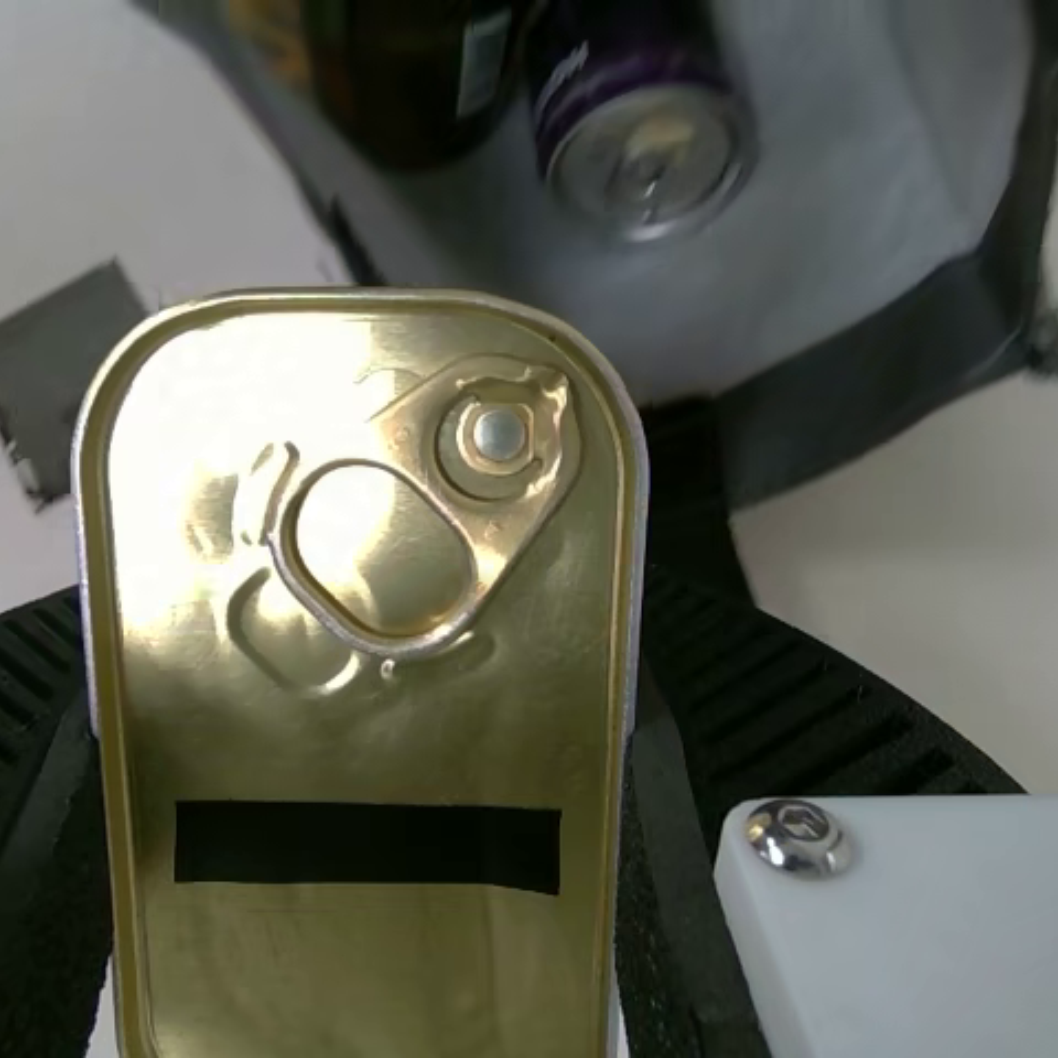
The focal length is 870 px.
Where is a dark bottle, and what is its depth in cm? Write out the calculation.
Pixel: (413, 78)
Edges: (316, 83), (510, 83)
Apparent size = 510 - 316 = 194 px
True size ~ 6.0 cm
Distance from the camera = focal length * true size / apparent size = 870 * 6.0 / 194 = 26.9 cm
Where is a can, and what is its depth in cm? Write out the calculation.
Pixel: (364, 501)
Edges: (91, 673), (633, 673)
Apparent size = 633 - 91 = 542 px
True size ~ 5.3 cm
Distance from the camera = focal length * true size / apparent size = 870 * 5.3 / 542 = 8.5 cm
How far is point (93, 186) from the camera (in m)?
0.295
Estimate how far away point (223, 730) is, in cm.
8.6
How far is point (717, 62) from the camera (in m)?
0.218
